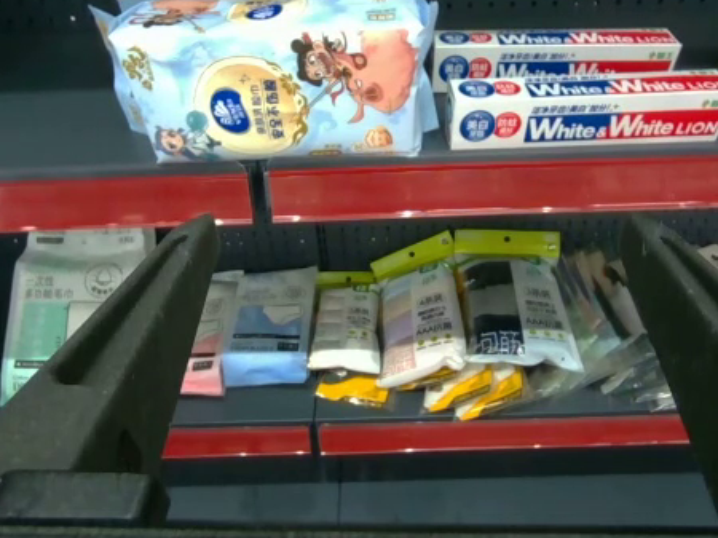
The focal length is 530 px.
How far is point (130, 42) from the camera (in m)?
0.346
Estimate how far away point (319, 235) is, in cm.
84.1
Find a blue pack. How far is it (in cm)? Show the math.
Position in the image: (289, 75)
Edges: (126, 80), (424, 71)
Size in pixels = sqrt((424 - 126)^2 + (80 - 71)^2) = 298 px
Physical size ≈ 20.5 cm
Depth = focal length * physical size / size in pixels = 530 * 20.5 / 298 = 36.5 cm
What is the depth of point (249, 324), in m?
0.778
